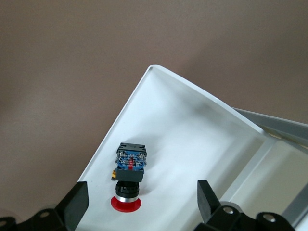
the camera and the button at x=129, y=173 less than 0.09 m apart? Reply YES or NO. NO
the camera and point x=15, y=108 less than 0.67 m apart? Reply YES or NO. YES
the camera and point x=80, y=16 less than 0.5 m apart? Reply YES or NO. YES
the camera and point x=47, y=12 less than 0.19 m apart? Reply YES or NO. NO
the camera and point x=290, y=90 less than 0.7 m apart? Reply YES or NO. YES
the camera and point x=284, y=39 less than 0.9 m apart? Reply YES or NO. YES
